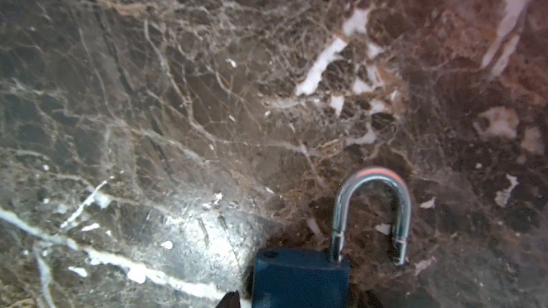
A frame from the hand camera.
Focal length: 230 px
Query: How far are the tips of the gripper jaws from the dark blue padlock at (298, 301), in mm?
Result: 7 millimeters
